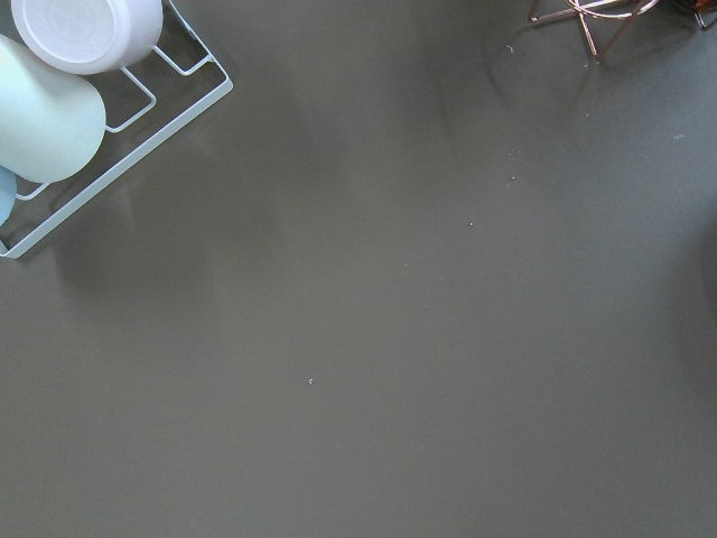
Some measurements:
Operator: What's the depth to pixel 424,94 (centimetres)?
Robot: roughly 41.5 centimeters
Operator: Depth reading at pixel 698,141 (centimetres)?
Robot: roughly 40.2 centimeters
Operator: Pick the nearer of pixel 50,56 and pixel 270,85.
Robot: pixel 50,56
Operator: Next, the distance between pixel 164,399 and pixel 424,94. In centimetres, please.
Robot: roughly 31.2 centimeters
